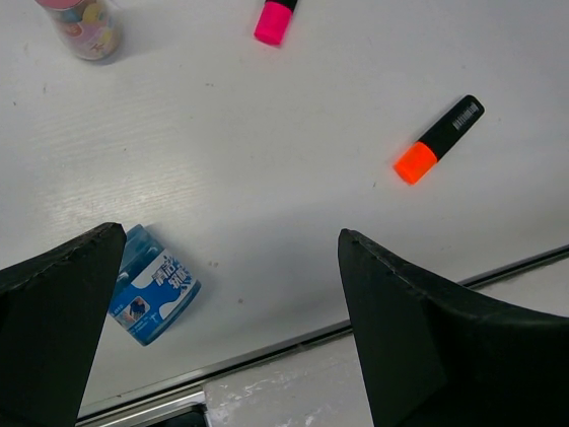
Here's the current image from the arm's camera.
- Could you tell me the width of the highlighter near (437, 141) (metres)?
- roughly 0.026 m
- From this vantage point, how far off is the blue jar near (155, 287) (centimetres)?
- roughly 28.3 cm
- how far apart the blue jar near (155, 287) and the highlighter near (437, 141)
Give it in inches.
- roughly 10.9 in
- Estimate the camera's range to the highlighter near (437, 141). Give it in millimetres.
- roughly 362 mm
